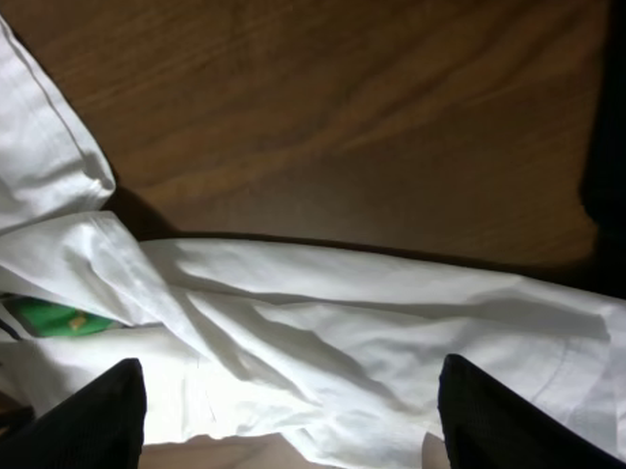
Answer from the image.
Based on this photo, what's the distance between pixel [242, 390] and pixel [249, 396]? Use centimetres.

1.0 cm

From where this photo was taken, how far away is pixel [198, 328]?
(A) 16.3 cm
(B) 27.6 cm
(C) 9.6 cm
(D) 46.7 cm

B

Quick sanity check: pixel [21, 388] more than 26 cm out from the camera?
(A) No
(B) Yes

B

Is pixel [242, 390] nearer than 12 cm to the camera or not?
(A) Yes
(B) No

B

